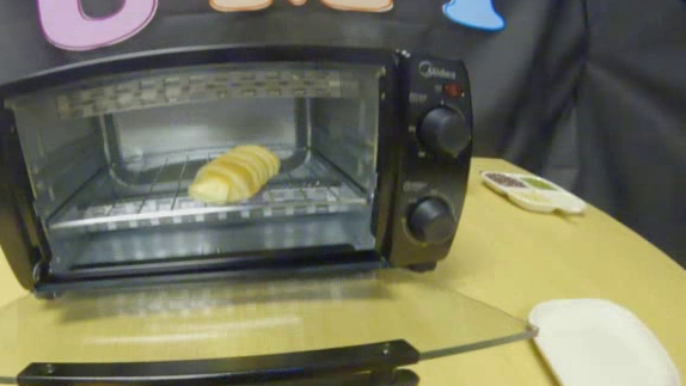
Can you tell me which is farther away, the point at (449, 234) or the point at (483, 123)?
(1) the point at (449, 234)
(2) the point at (483, 123)
2
How far is the point at (483, 123) to the point at (449, 234)?
(1) 664 millimetres
(2) 1029 millimetres
1
Let me know the depth of the point at (540, 345).
(1) 227 millimetres
(2) 117 millimetres
1
How far away from the viewer does the point at (384, 28) sit?
(1) 746 millimetres
(2) 2032 millimetres
(3) 1231 millimetres
1
How far is the point at (384, 28) away from the point at (540, 345)?
(1) 343 millimetres
(2) 721 millimetres
2
Can you tell how far the point at (514, 258) is from the camera?
(1) 391 millimetres
(2) 251 millimetres
(3) 608 millimetres
1
How far off is the point at (496, 102) from whoever took this picture?
(1) 858 millimetres
(2) 2011 millimetres
(3) 1314 millimetres
(4) 3080 millimetres
1
Find the depth of the point at (380, 228).
(1) 295 millimetres
(2) 195 millimetres
(3) 128 millimetres
1
